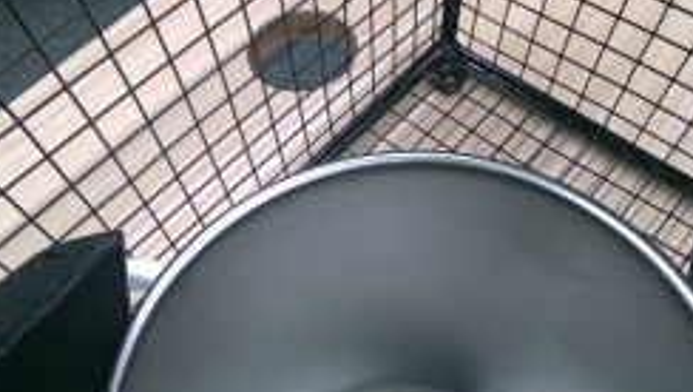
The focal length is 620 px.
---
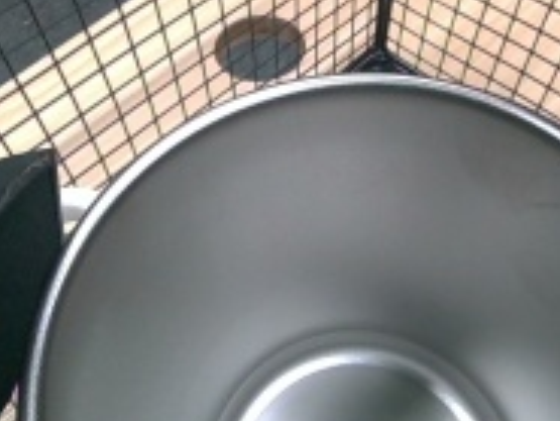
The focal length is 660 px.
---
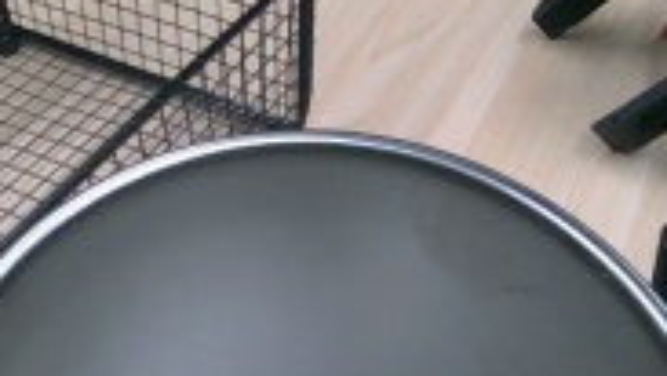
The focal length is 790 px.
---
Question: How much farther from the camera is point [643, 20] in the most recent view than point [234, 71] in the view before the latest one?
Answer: 14.5 cm.

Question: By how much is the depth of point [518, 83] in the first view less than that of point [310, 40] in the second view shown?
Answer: 9.9 cm.

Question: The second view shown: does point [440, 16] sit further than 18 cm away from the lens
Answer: Yes.

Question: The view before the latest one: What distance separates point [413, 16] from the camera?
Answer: 36.1 cm.

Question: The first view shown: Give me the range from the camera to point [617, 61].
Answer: 26.8 cm.

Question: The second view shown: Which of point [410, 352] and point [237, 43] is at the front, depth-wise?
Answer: Point [410, 352].

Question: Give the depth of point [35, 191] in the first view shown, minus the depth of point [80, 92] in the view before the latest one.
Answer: -8.9 cm.

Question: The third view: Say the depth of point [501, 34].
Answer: 47.7 cm.

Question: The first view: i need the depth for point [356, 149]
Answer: 25.3 cm.

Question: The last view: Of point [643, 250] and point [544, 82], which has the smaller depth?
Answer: Point [643, 250].

